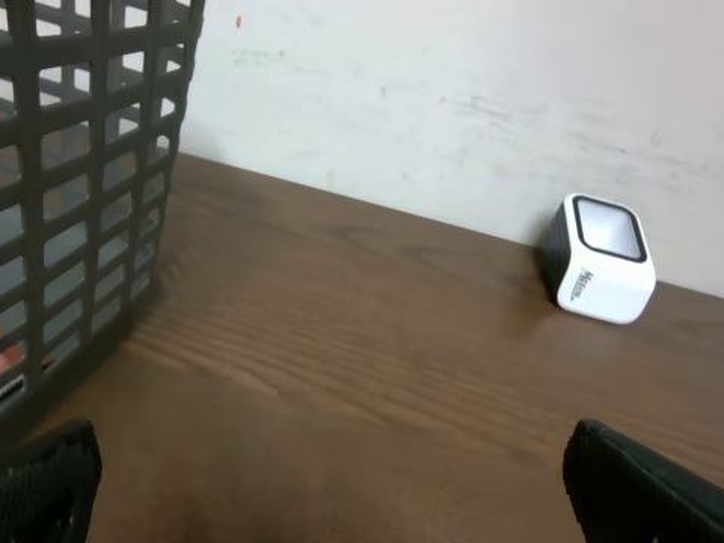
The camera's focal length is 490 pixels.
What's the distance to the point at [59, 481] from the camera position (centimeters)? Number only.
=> 8.0
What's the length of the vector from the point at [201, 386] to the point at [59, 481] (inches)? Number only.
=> 9.3
